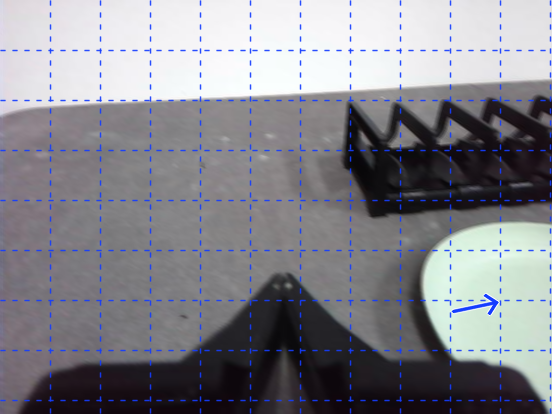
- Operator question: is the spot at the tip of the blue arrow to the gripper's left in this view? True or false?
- false
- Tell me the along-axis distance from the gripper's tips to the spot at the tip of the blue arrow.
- about 12.3 centimeters
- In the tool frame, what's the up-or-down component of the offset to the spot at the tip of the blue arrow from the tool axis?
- down 8.9 centimeters
